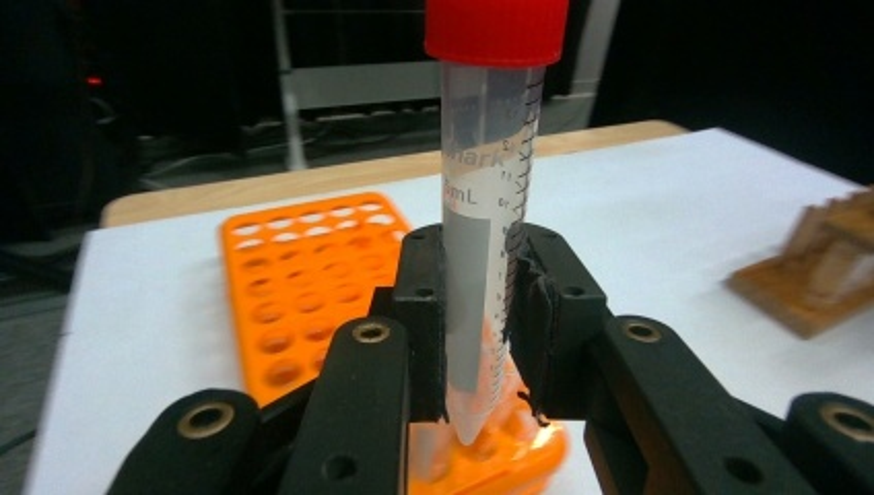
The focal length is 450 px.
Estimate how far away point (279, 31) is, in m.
1.500
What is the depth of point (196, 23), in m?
1.411
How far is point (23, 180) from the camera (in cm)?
114.8
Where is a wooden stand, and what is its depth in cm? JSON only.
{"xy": [809, 285], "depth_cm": 33.0}
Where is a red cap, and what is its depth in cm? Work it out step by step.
Position in the image: (493, 34)
Opposite edges: (427, 34), (563, 34)
Size in pixels = 563 − 427 = 136 px
Actual size ≈ 1.8 cm
Distance from the camera = focal length × actual size ÷ size in pixels = 450 × 1.8 ÷ 136 = 6.0 cm
